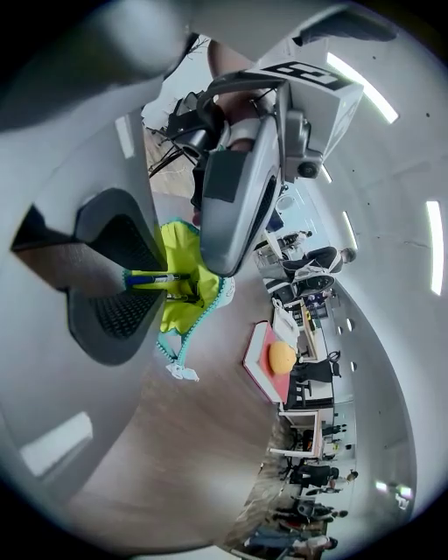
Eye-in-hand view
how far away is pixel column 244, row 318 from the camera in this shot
Around 16.0 in.

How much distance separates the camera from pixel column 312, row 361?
83.0 in.

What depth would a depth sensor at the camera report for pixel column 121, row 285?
Somewhere near 6.0 in.

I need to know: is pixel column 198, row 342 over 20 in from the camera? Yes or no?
No.

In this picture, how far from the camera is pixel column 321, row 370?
64.1 in or so.

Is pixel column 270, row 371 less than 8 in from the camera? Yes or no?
No.

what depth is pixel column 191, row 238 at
It's 4.3 in away.

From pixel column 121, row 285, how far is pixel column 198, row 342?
About 6.5 in, straight-line.

